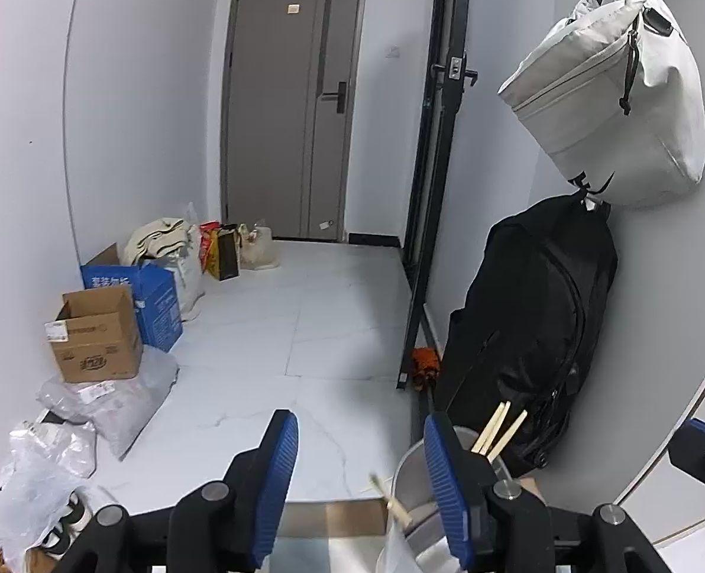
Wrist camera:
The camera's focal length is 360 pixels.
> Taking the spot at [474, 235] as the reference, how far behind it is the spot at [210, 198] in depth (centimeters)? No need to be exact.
129
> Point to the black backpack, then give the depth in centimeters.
[532, 320], 40 cm
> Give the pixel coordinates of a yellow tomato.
No yellow tomato in view.
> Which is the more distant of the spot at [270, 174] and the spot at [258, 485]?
spot at [270, 174]
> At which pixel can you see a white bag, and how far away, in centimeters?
[614, 102], 23 cm
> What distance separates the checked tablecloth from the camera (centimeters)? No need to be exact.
Can't see any checked tablecloth.
